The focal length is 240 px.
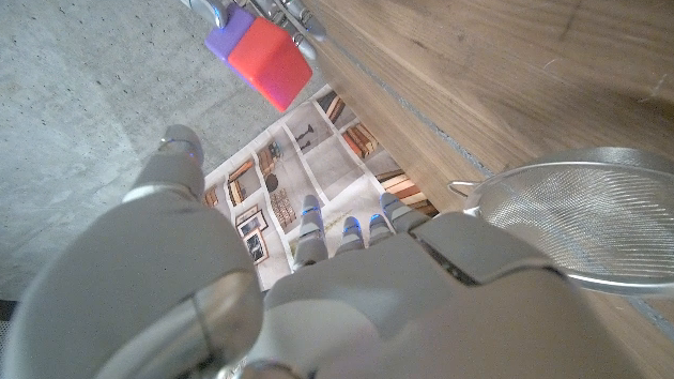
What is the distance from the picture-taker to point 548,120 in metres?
0.208

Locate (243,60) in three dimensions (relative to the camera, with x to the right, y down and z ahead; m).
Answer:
(-0.069, -0.087, 0.178)

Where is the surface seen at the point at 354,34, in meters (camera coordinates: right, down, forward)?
(0.034, -0.274, 0.470)

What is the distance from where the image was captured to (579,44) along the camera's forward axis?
162mm

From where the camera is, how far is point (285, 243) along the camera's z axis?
0.695m

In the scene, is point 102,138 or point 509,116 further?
point 102,138

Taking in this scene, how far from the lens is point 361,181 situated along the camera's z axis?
69.6cm

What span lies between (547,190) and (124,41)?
3.017ft

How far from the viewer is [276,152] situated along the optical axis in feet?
2.993

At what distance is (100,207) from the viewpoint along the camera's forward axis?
887mm

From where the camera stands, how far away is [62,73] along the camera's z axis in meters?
0.615

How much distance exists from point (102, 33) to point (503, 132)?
0.896 meters

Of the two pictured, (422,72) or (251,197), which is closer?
(422,72)

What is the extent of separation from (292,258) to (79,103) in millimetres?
719

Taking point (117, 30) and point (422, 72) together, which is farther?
point (117, 30)

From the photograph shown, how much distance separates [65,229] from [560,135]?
1401 millimetres

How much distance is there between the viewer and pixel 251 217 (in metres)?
0.787
